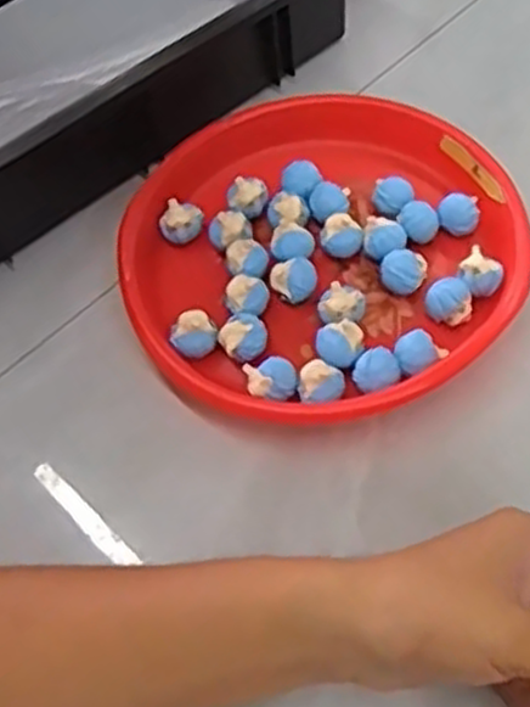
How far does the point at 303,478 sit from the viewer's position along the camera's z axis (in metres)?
0.495

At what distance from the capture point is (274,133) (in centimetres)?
61.2

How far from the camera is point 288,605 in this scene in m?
0.389

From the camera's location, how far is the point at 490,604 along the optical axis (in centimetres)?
36.6

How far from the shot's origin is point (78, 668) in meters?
0.406

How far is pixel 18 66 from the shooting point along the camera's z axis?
0.669m

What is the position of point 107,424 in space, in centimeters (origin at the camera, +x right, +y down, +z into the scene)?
(-9.0, 3.9, 52.8)

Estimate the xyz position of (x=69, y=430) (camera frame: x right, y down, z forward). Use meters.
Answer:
(-0.113, 0.042, 0.531)

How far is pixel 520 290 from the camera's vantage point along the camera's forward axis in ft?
1.663

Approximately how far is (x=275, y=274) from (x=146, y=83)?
0.495ft

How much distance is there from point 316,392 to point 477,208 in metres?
0.171

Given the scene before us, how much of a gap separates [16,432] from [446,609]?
284 millimetres

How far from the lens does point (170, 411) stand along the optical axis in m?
0.524

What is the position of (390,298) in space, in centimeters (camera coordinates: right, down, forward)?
(8.0, -3.6, 54.9)

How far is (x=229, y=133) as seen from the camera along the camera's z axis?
60.7 cm

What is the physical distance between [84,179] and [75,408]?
6.18 inches

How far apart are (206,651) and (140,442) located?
0.150 metres

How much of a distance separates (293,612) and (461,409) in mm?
177
